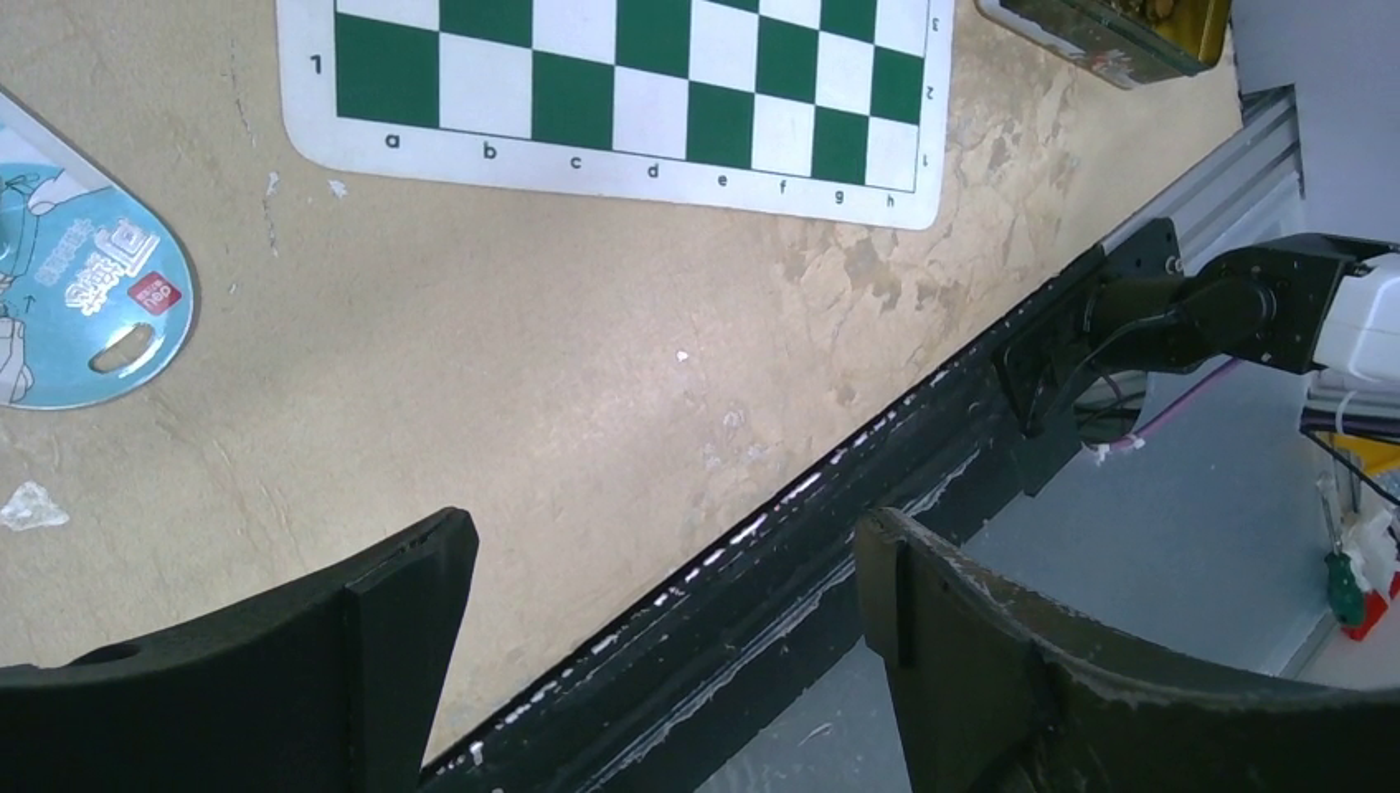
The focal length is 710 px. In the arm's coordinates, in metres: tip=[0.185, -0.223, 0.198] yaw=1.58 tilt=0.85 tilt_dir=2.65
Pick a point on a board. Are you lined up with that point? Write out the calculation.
Board: at (760, 106)
Spot straight below the gripper: (484, 417)
Gap right in the image ≈ 0.135 m
Gap up in the image ≈ 0.150 m
Image right, in the arm's axes = (cos(yaw), sin(yaw)) = (cos(1.58), sin(1.58)) = (-0.009, 1.000)
Image up, in the arm's axes = (-sin(yaw), cos(yaw)) = (-1.000, -0.009)
Move = gap right × image right + gap up × image up = 0.135 × (-0.009, 1.000) + 0.150 × (-1.000, -0.009) = (-0.151, 0.134) m
Goal = tip + move = (0.185, -0.223) + (-0.151, 0.134) = (0.034, -0.089) m
Distance to move = √((-0.151)² + 0.134²) = 0.202 m
Lined up (within 0.02 m)? 0.202 ≥ 0.02, so no
